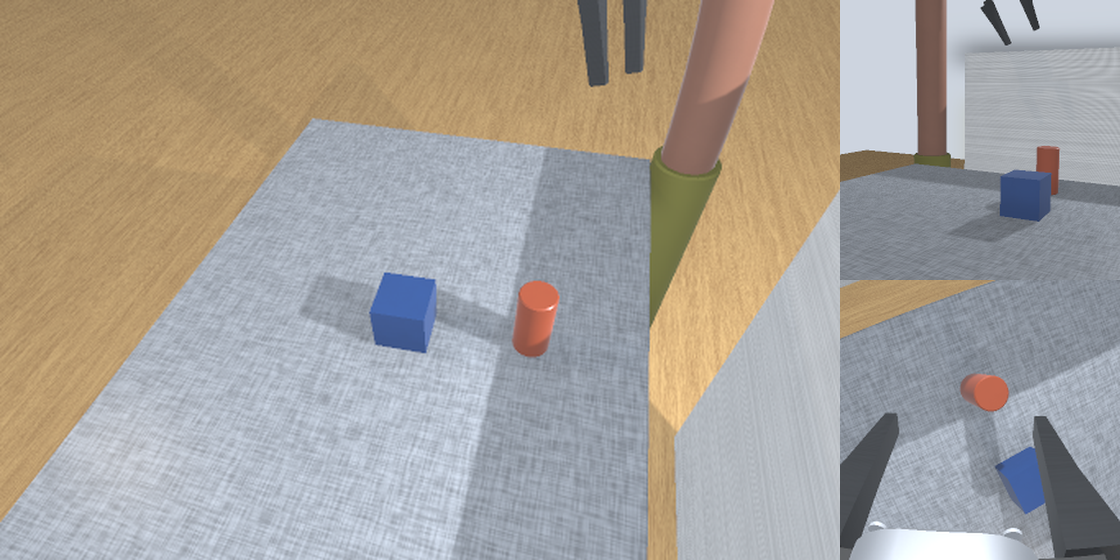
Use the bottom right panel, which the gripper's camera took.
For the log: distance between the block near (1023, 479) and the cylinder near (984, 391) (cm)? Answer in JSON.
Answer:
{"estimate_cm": 12.6}
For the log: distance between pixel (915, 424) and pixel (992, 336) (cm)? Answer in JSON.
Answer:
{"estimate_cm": 14.9}
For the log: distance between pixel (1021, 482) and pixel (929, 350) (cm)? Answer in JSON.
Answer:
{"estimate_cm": 19.8}
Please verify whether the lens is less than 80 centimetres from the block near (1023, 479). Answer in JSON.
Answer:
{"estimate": true}
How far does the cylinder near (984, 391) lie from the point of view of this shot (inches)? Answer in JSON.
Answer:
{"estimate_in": 14.5}
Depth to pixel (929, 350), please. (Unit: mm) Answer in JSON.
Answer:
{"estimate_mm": 424}
